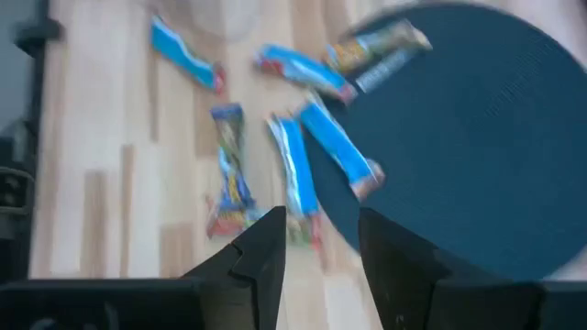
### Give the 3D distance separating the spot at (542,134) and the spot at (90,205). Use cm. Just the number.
55.1

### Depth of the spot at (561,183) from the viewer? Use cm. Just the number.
35.2

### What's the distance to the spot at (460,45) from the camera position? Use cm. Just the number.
39.4

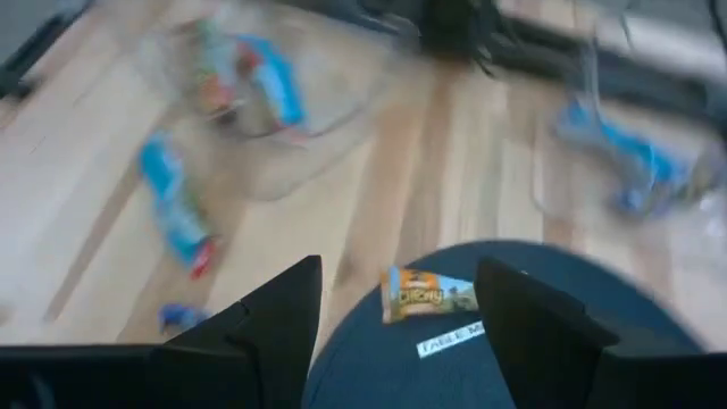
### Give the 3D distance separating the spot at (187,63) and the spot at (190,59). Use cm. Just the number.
0.5

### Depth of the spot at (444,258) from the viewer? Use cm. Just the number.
31.9

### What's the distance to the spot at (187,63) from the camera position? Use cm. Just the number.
36.9

